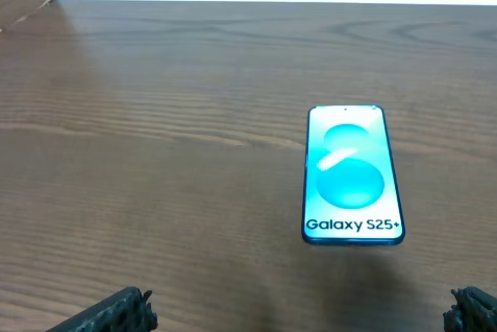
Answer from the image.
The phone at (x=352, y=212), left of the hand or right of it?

Right, no doubt.

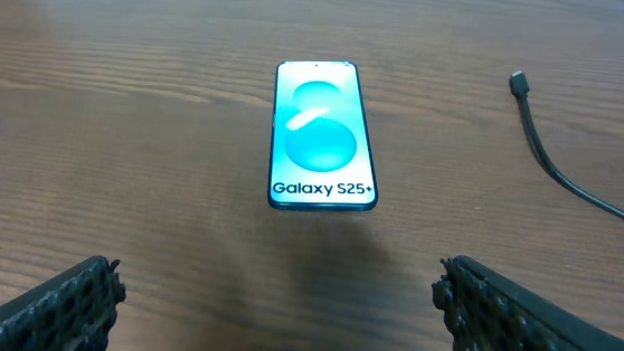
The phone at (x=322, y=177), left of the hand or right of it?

Right, no doubt.

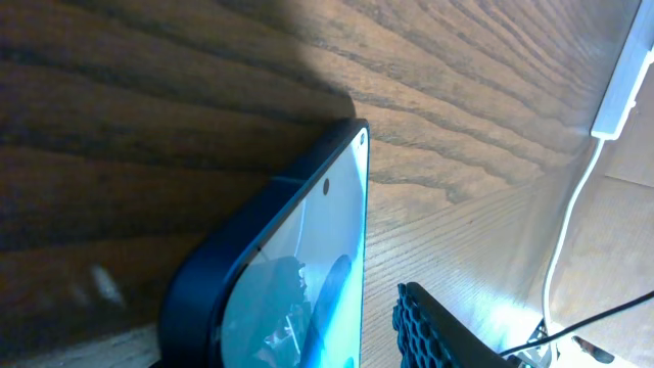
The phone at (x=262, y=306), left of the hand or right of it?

Left, no doubt.

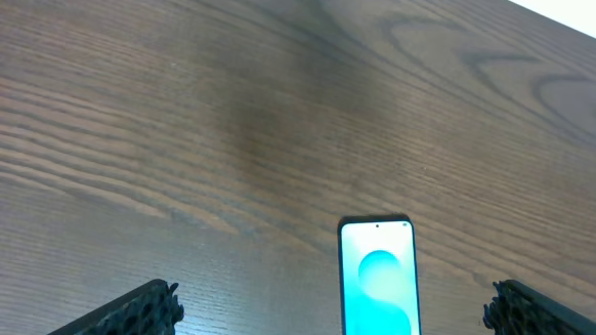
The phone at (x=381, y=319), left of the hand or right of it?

Right, no doubt.

